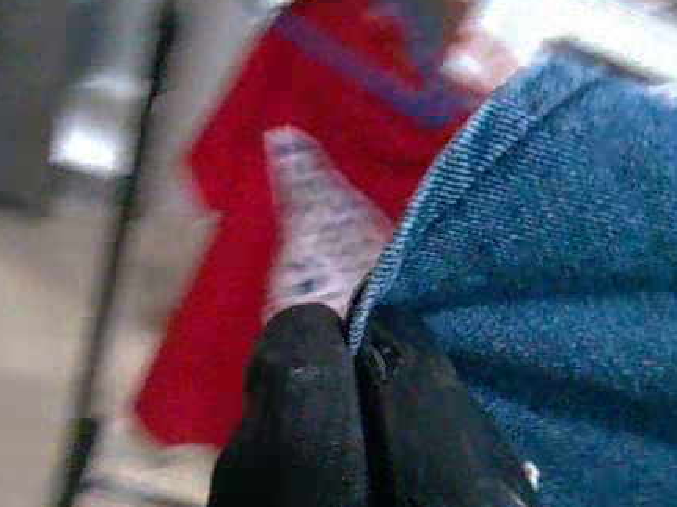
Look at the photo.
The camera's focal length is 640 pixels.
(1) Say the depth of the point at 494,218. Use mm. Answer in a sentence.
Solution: The range from the camera to the point at 494,218 is 96mm.
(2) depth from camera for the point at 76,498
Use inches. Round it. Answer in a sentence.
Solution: In this image, the depth of the point at 76,498 is roughly 33in.
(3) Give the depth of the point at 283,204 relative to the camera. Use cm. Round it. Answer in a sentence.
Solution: From the lens, the point at 283,204 is about 65cm away.
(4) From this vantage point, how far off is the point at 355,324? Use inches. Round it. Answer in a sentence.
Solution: The point at 355,324 sits 3in from the camera.
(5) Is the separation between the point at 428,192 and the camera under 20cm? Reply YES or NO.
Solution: YES
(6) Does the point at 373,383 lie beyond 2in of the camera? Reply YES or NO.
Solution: YES
